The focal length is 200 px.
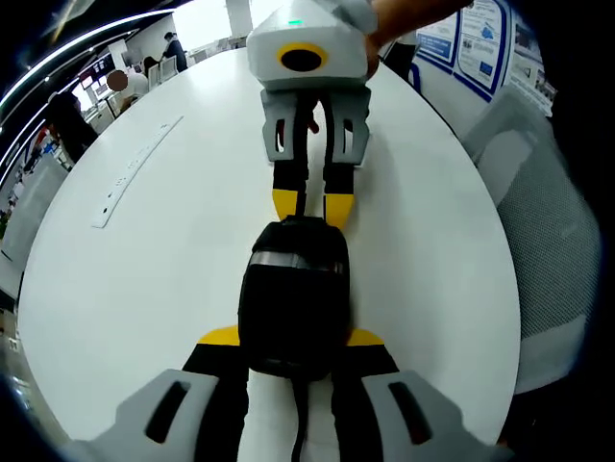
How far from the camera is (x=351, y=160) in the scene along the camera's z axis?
13.9 centimetres

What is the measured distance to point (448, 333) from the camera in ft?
0.42

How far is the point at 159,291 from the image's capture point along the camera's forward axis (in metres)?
0.16

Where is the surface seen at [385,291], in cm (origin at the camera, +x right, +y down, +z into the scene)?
(7.1, 4.5, 15.2)

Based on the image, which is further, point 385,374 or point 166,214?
point 166,214

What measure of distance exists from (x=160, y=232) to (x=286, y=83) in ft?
0.63

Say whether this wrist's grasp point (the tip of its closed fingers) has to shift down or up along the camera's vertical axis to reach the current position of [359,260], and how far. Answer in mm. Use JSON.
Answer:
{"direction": "up", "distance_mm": 39}

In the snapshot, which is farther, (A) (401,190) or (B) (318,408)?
(A) (401,190)

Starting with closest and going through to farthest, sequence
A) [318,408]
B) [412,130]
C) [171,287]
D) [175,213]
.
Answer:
[318,408] < [171,287] < [175,213] < [412,130]

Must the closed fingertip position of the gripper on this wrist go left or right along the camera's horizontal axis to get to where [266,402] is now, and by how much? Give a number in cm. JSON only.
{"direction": "left", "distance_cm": 2.7}

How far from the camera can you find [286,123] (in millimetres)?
142

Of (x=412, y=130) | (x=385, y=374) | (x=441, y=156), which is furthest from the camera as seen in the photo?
(x=412, y=130)

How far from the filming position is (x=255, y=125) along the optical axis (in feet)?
0.94

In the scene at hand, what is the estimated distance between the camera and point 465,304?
0.14 m

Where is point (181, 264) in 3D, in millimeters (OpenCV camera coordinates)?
(-112, 26, 170)

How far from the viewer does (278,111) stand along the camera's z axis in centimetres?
13.9

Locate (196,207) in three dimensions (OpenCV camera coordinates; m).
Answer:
(-0.113, -0.032, 0.204)

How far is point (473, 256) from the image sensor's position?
161 mm

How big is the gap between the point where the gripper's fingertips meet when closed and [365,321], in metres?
0.06

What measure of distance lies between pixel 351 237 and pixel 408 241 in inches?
2.29

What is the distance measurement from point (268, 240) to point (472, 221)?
0.25 meters

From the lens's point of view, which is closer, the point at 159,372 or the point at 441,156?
the point at 159,372

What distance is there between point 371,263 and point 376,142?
185 mm

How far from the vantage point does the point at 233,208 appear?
20.0 centimetres

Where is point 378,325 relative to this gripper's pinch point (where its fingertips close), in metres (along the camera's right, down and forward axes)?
(0.058, 0.010, 0.023)

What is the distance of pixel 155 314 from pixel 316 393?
6.07 inches

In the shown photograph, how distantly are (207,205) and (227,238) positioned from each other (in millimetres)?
53
